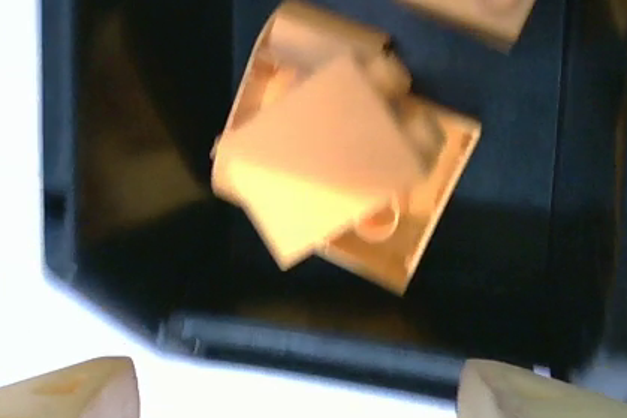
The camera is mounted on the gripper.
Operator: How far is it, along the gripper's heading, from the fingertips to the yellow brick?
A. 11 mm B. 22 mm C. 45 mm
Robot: C
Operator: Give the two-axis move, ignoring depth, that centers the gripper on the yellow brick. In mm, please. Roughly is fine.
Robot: Right 4 mm, up 17 mm
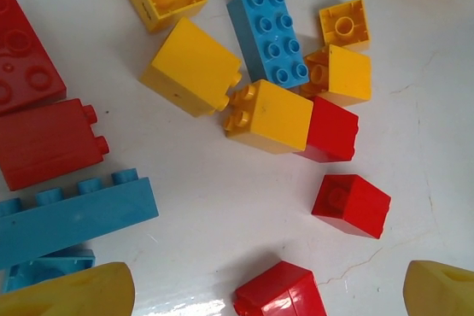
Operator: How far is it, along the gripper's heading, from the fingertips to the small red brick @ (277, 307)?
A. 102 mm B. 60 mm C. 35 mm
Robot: B
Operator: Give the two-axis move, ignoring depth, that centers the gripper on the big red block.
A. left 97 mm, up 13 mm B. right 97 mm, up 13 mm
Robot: A
